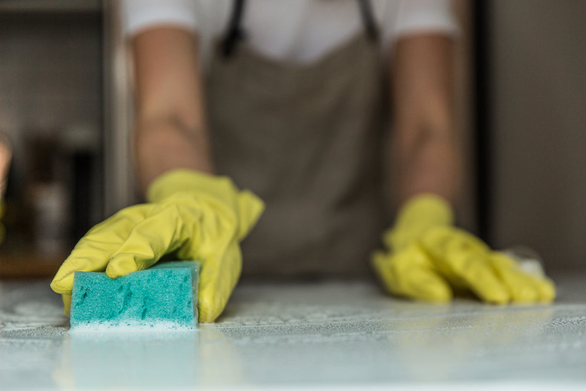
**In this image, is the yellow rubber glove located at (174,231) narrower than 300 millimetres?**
Yep.

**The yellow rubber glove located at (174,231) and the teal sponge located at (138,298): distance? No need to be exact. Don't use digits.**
Seventy-two millimetres.

